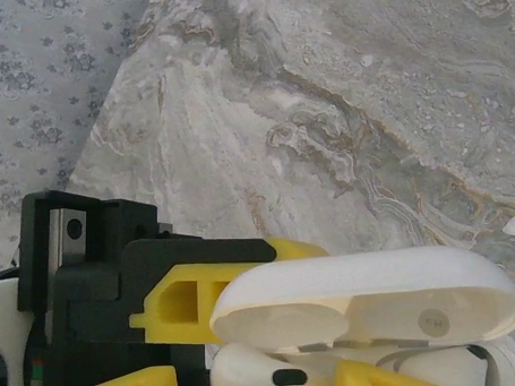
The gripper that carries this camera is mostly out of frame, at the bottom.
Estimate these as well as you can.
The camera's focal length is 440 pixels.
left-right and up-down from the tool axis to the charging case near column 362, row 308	2 cm to the right / 2 cm up
